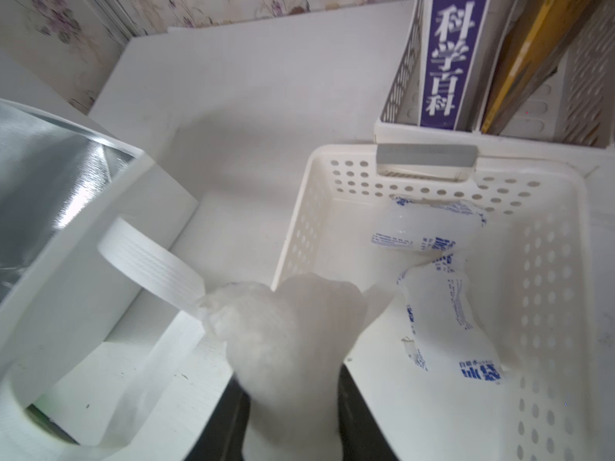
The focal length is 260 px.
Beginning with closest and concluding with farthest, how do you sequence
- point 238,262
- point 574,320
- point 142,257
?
point 142,257 < point 574,320 < point 238,262

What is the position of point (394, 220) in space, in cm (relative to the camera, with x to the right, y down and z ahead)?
(8.5, -0.9, 26.5)

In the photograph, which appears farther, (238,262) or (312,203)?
(238,262)

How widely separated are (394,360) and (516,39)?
0.25 metres

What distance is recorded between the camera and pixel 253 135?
15.90 inches

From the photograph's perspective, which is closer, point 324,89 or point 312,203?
point 312,203

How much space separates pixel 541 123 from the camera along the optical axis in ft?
1.00

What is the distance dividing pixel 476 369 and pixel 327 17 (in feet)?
1.73

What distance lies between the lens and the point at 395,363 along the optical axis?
258 millimetres

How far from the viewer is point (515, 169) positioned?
0.703 ft

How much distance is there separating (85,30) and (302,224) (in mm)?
736

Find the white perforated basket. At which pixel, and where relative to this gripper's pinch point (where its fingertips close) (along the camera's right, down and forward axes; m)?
(298, 223), offset (-0.003, -0.056, 0.154)

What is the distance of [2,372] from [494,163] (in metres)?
0.37

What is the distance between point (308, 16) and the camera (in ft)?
1.56

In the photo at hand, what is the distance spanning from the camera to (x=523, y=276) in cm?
24.3

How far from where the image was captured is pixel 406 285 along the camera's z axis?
0.838 ft

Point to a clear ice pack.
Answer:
(286,331)

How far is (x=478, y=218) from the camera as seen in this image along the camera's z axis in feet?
0.84

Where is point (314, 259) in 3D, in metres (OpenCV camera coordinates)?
(0.007, 0.032, 0.302)
